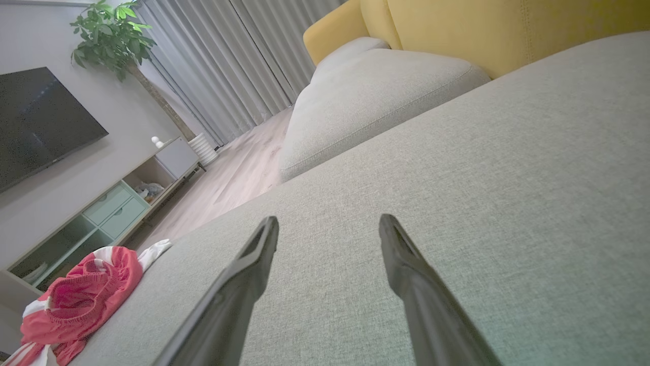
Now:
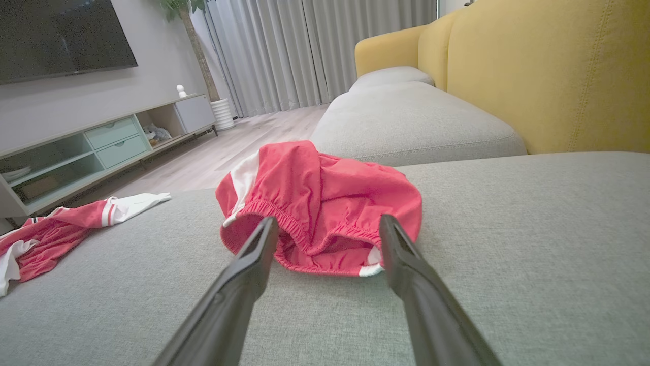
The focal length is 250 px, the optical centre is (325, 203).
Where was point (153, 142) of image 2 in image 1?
[149, 199]
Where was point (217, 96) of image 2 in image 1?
[192, 134]
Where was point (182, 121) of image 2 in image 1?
[168, 169]
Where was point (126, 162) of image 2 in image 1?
[131, 226]
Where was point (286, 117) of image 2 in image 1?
[263, 130]
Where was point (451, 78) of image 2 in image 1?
[401, 35]
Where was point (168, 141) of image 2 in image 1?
[162, 192]
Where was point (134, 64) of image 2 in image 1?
[104, 133]
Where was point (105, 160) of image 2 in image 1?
[111, 232]
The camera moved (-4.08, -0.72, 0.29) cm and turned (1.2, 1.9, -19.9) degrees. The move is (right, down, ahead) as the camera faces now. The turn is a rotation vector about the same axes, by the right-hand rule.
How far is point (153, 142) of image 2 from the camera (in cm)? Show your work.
In image 1: (149, 199)
Lens distortion: small
Corrected for the turn = (149, 199) rotated by (-1.2, -1.9, 19.9) degrees = (148, 142)
Parallax in x = 148 − 153 = -5 px, too small to triangulate
Estimated depth ≈ 229.6 cm
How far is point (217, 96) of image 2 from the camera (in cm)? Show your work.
In image 1: (192, 134)
Lens distortion: small
Corrected for the turn = (192, 134) rotated by (-1.2, -1.9, 19.9) degrees = (213, 96)
Parallax in x = 213 − 217 = -4 px, too small to triangulate
Estimated depth ≈ 320.3 cm
